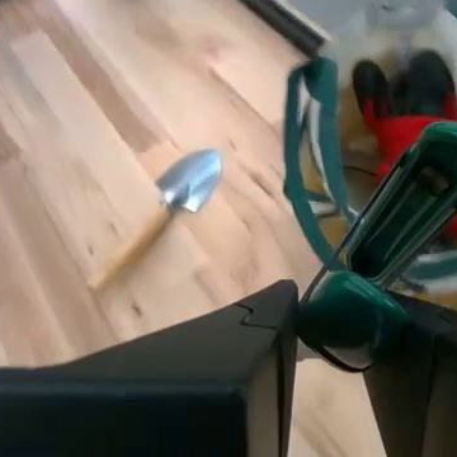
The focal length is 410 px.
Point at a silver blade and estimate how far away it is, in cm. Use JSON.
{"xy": [188, 182], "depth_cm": 40.1}
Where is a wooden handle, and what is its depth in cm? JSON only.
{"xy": [133, 246], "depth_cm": 35.4}
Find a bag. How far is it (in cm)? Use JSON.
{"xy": [456, 278], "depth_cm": 22.1}
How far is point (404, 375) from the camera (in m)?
0.08
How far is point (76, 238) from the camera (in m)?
0.38
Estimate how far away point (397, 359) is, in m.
0.08
